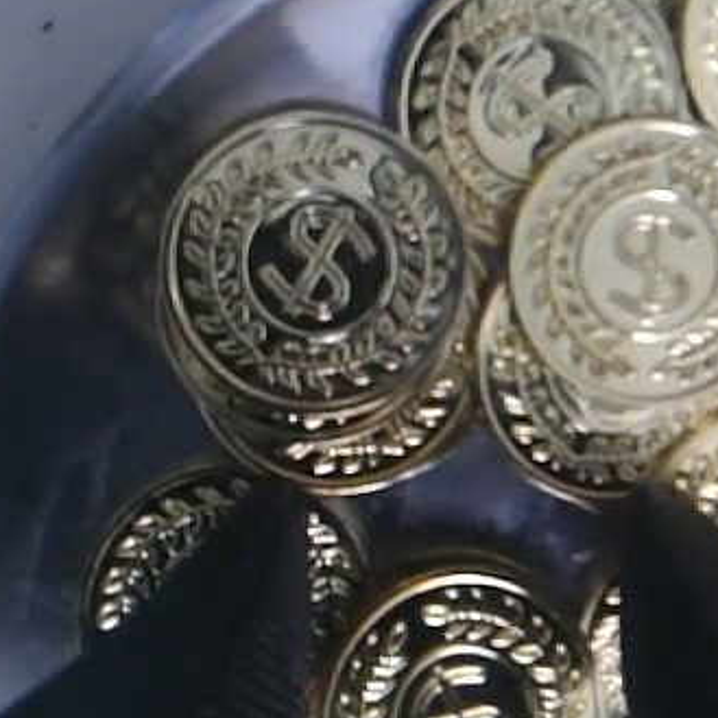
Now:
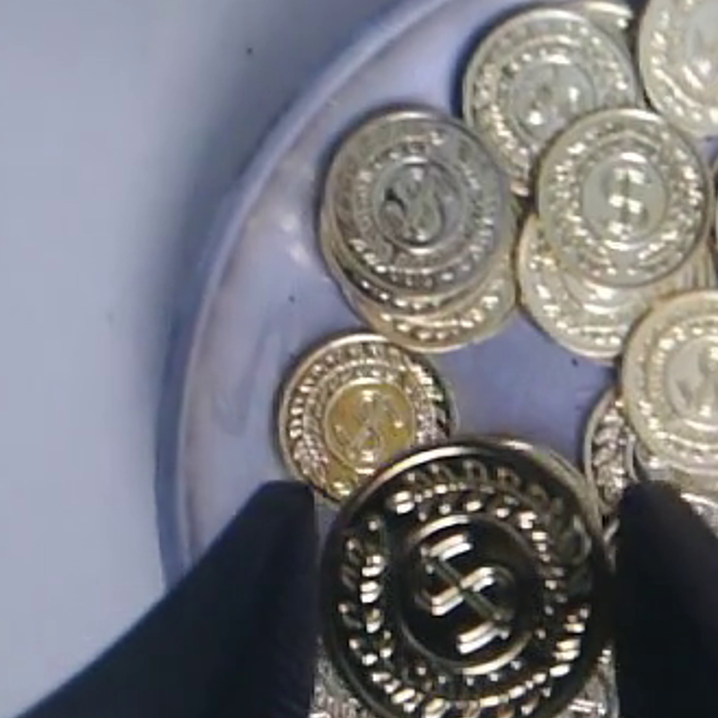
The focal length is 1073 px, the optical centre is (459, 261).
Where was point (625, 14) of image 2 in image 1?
out of view
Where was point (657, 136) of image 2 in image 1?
[707, 164]
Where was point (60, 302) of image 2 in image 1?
out of view
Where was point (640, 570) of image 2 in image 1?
on the gripper
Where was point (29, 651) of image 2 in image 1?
out of view
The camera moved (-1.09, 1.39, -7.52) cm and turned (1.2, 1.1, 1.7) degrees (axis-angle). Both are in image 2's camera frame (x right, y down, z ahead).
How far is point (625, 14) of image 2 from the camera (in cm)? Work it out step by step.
In image 1: out of view, so can't triangulate
Depth by eye ≈ 20.3 cm
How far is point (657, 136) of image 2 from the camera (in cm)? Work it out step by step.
In image 1: (707, 164)
Lens distortion: small
With the camera's turn undone = (707, 164) rotated by (-1.2, -1.1, -1.7) degrees = (682, 180)
Shift in y = 180 − 136 = 44 px
Pixels from centre = 180 − 261 = -81 px
Depth = (focal length × move down − pixels from centre × move ahead) ÷ shift = (1073 × 1.39 − (-81) × (-7.52)) ÷ 44 = (1491.47 − 609.12) ÷ 44 = 882.35 ÷ 44 = 20.1 cm
